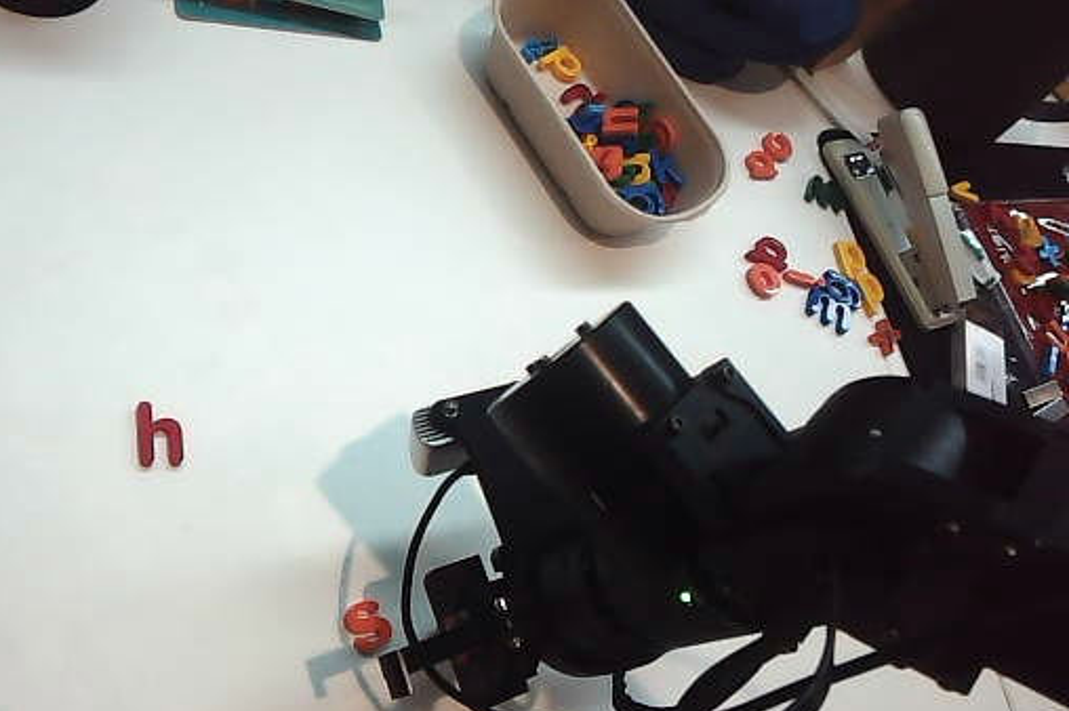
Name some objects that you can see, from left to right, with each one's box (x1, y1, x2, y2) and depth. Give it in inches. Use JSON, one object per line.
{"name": "red letter h", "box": [135, 402, 183, 469], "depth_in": 18.0}
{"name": "grey stapler", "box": [819, 107, 993, 330], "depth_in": 28.1}

